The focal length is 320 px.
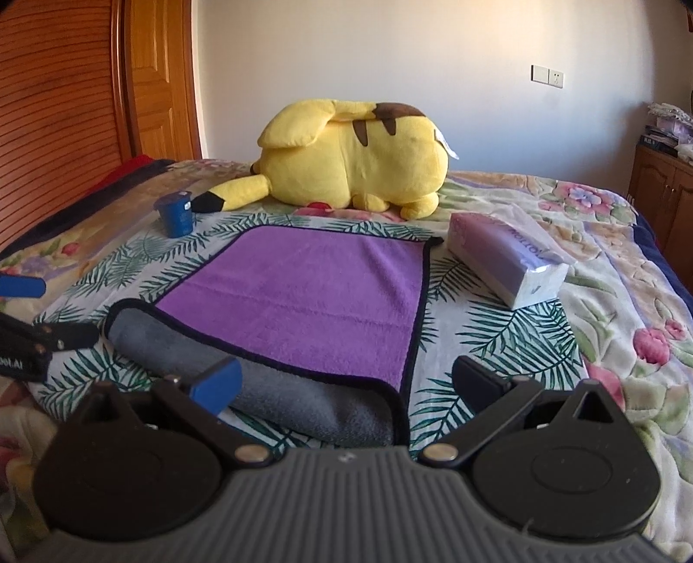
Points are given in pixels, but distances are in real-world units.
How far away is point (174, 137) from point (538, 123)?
73.54 inches

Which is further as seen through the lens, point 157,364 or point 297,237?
point 297,237

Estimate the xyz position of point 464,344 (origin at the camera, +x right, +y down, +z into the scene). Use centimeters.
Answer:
(10.6, 5.5, 27.8)

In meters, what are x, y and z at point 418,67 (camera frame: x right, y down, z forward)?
(0.321, -0.997, 1.206)

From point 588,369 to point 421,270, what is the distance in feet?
0.75

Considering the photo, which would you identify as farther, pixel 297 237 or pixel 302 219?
pixel 302 219

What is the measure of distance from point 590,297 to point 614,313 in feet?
0.15

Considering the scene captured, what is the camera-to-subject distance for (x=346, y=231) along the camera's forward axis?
466mm

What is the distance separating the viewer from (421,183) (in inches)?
21.39

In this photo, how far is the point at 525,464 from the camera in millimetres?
48

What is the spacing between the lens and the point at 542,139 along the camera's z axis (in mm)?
1209

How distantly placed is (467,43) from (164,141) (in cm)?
158.0

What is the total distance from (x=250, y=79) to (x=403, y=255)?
158.4 centimetres

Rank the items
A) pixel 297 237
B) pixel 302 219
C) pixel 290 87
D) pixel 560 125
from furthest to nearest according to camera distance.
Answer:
pixel 290 87
pixel 560 125
pixel 302 219
pixel 297 237

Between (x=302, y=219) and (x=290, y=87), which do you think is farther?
(x=290, y=87)

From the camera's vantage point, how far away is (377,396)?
0.21 metres

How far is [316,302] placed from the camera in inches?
12.80

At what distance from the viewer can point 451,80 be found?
1.20m

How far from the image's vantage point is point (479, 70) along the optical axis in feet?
3.71

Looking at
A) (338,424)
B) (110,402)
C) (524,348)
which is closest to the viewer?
(110,402)

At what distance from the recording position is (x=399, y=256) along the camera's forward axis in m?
0.40

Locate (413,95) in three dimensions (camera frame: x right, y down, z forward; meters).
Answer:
(0.304, -0.882, 1.291)

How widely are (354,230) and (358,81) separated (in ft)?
4.00
